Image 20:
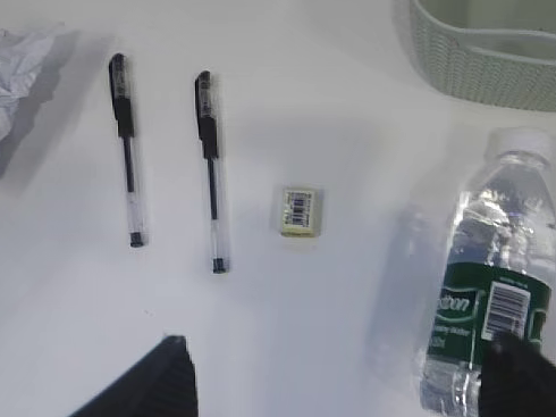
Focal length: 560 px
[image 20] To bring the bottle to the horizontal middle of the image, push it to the left.
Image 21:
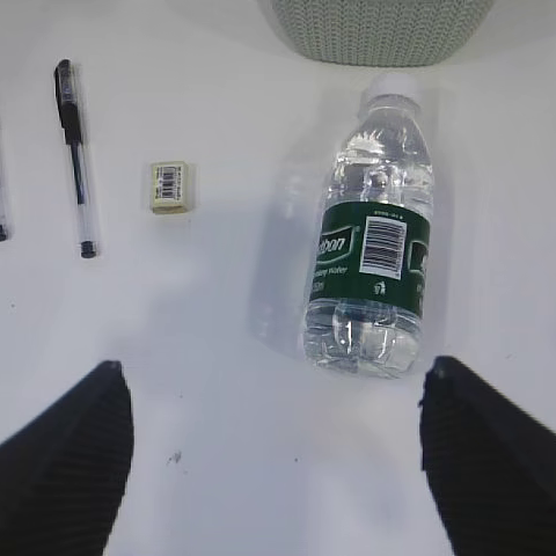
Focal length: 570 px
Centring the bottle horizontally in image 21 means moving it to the left.
